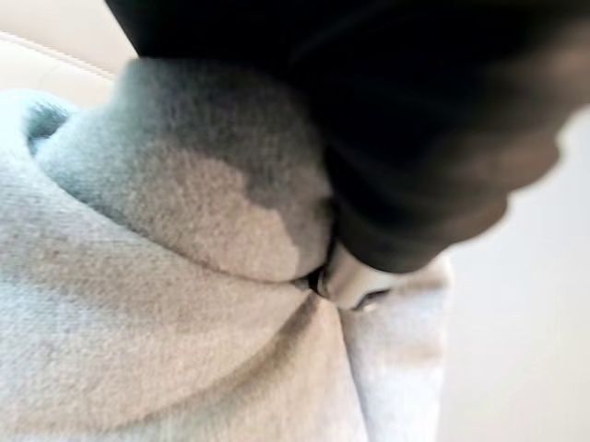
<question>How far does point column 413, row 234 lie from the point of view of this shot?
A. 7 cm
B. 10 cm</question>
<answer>A. 7 cm</answer>
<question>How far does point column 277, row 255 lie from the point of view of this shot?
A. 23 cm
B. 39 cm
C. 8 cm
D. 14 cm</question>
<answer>C. 8 cm</answer>
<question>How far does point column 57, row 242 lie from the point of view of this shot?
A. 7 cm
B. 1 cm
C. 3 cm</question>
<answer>A. 7 cm</answer>
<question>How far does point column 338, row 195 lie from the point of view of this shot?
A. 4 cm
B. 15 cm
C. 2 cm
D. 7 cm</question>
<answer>D. 7 cm</answer>
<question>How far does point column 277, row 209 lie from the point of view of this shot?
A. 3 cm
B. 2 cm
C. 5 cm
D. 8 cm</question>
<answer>D. 8 cm</answer>
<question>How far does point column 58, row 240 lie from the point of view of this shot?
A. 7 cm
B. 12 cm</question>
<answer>A. 7 cm</answer>
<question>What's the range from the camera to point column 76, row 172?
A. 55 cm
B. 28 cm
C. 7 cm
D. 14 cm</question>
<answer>C. 7 cm</answer>
